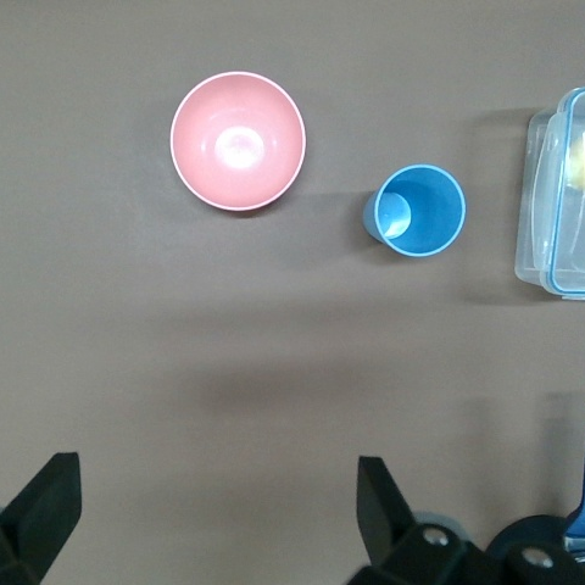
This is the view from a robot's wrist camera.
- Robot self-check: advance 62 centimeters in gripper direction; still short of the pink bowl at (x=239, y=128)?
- no
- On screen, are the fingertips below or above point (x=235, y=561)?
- The fingertips appear above point (x=235, y=561) in the image.
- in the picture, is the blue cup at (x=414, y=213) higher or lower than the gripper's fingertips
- In the picture, the blue cup at (x=414, y=213) appears higher than the gripper's fingertips.
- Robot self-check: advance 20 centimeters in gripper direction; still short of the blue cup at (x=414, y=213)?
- yes
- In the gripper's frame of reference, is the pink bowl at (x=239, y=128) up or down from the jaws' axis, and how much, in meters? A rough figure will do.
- It's 0.20 meters up.
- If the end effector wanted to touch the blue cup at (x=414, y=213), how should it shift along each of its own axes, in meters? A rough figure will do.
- It's 0.19 meters to the right, 0.11 meters up and 0.37 meters forward in the gripper's frame.
